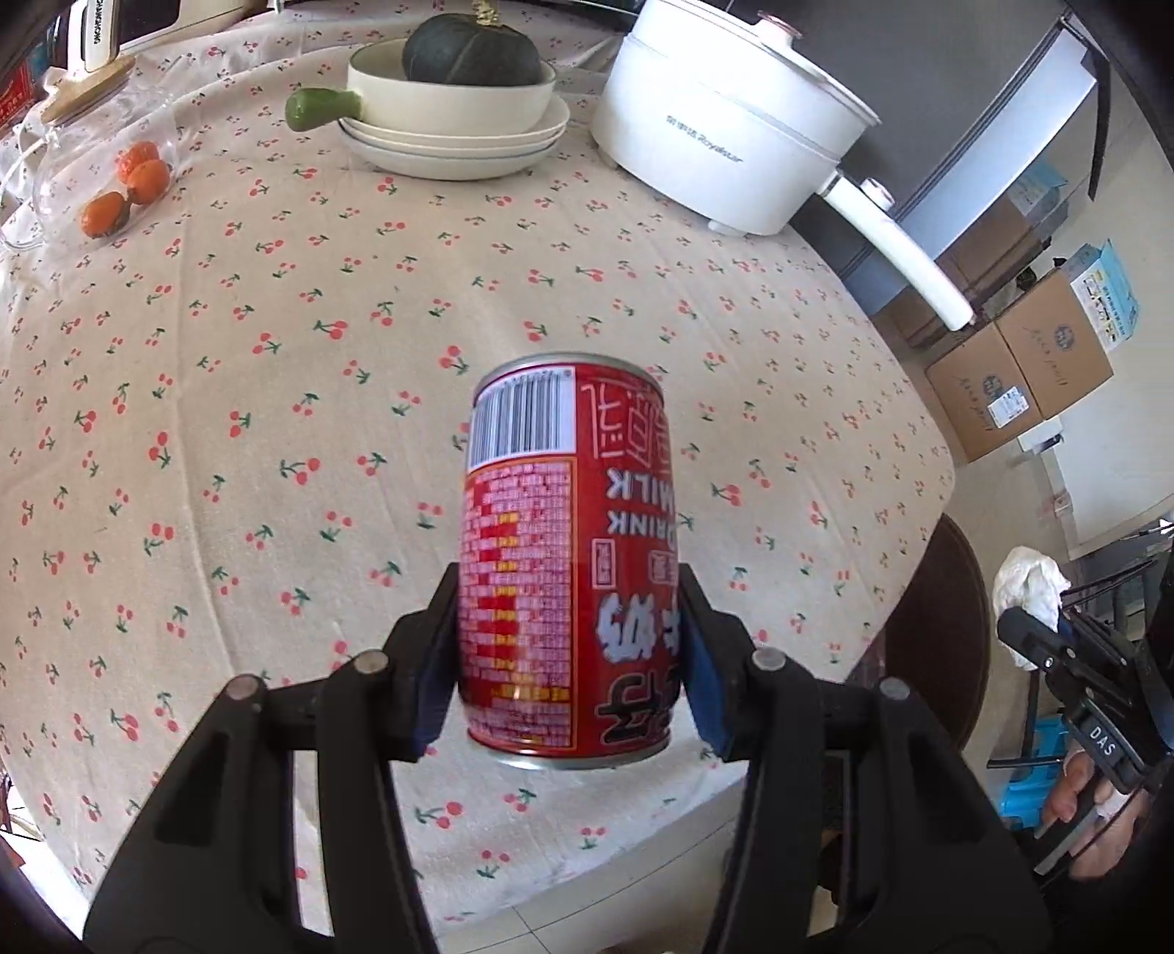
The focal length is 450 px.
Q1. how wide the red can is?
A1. The red can: about 4.7 centimeters.

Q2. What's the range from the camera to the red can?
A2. I'd estimate 8.2 centimeters.

